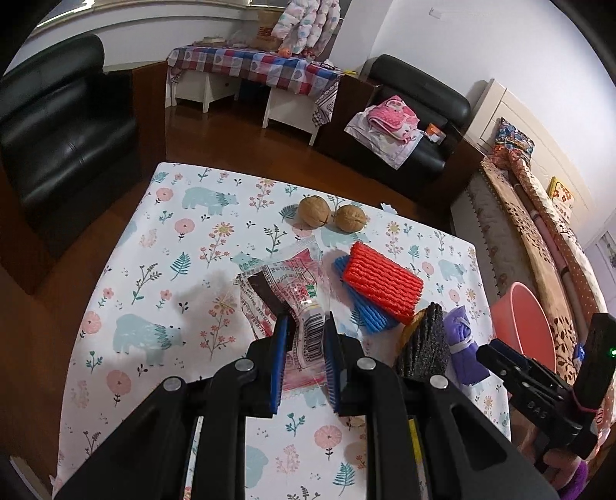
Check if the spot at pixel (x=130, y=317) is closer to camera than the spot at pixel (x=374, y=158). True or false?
true

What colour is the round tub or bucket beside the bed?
The tub beside the bed is pinkish red.

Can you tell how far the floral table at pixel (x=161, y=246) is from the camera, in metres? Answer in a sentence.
From the look of it, the floral table at pixel (x=161, y=246) is 0.210 m from the camera.

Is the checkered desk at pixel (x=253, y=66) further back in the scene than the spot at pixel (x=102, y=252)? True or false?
true

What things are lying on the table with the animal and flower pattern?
Two round brown objects, a clear printed plastic packet, a red textured item, a blue cloth-like item, a black textured item with some yellow, and a purple bundle.

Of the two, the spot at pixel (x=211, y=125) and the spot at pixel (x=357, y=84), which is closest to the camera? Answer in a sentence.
Between the spot at pixel (x=211, y=125) and the spot at pixel (x=357, y=84), the one closer to the camera is the spot at pixel (x=357, y=84).

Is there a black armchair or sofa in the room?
Yes, there is black seating in the room.

